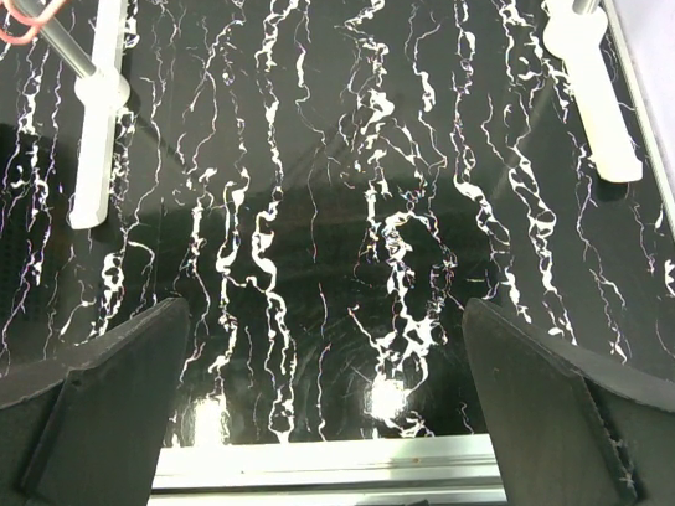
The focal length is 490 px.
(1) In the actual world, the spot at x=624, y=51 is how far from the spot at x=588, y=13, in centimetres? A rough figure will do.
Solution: Straight line: 7 cm.
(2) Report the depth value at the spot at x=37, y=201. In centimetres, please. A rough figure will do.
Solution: 56 cm or so.
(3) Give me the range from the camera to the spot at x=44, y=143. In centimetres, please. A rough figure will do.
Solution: I'd say 59 cm.
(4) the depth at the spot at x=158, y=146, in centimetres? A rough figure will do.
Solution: Its depth is about 56 cm.
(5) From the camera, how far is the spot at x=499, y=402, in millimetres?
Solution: 120 mm or so.
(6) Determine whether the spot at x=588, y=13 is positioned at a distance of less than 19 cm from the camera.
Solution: No.
